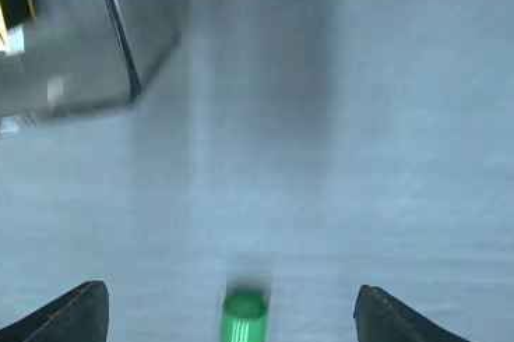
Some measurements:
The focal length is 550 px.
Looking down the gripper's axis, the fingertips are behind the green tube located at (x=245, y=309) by 0.034 m.
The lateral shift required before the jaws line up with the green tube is 0.005 m to the right.
